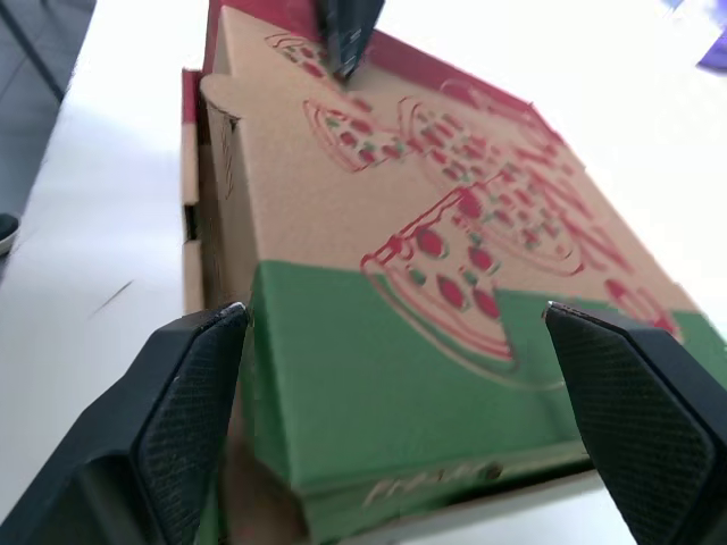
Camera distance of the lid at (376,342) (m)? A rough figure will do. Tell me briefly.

That's 0.10 m.

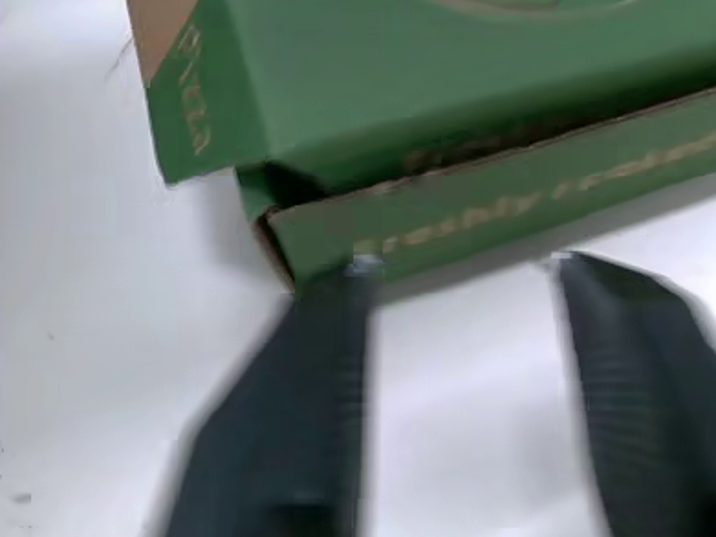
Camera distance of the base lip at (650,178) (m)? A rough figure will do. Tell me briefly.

That's 0.16 m.

